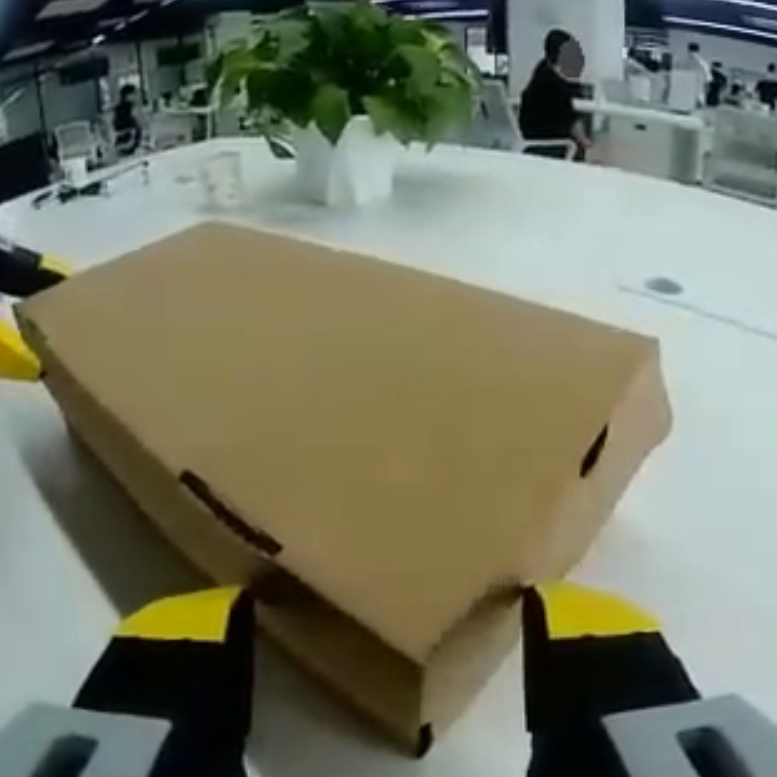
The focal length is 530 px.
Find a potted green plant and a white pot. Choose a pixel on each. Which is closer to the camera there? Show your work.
Potted green plant: pixel (361, 81), depth: about 59.1 cm
White pot: pixel (348, 171), depth: about 69.4 cm
Depths: 59.1 < 69.4
Closer to the camera: potted green plant
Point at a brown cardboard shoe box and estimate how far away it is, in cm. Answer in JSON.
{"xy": [405, 443], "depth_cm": 13.9}
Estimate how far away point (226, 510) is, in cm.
12.2
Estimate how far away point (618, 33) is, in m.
4.445
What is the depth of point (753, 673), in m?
0.141
